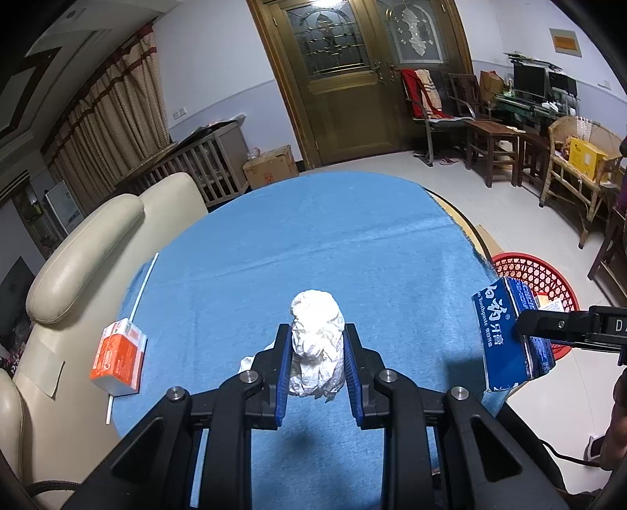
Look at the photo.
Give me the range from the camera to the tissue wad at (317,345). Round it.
Approximately 10cm.
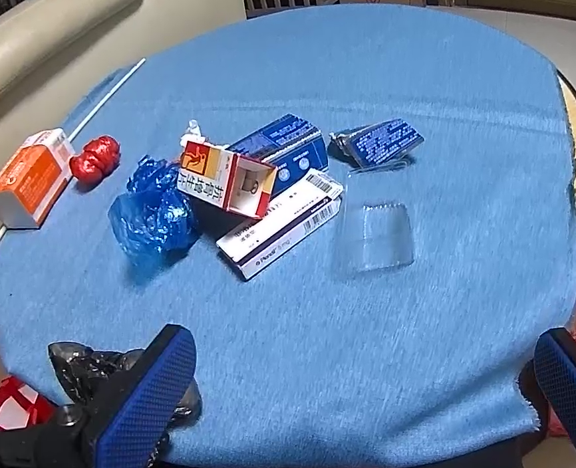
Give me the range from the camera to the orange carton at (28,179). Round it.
Approximately 46cm.
